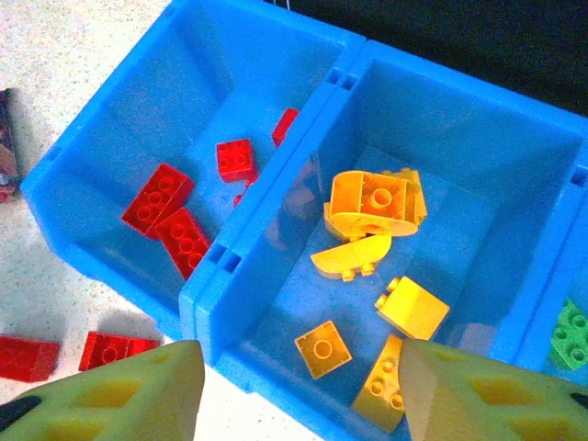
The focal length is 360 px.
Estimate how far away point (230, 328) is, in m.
0.237
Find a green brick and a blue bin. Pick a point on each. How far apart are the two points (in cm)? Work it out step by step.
Green brick: pixel (568, 353), depth ~ 23.9 cm
Blue bin: pixel (499, 156), depth ~ 24.2 cm
Offset in the image plane ~ 14.0 cm
Depth offset = 24.2 - 23.9 = 0.3 cm
Total distance = sqrt(offset in the image plane**2 + depth offset**2) = sqrt(14.0**2 + 0.3**2) = 14.0 cm
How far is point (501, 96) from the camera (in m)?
0.212
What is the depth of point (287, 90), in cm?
32.6
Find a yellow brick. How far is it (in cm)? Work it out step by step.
Position in the image: (411, 308)
Opposite edges: (389, 294), (436, 326)
Apparent size = sqrt((436 - 389)**2 + (326 - 294)**2) = 57 px
True size ~ 3.9 cm
Distance = focal length * true size / apparent size = 360 * 3.9 / 57 = 24.6 cm
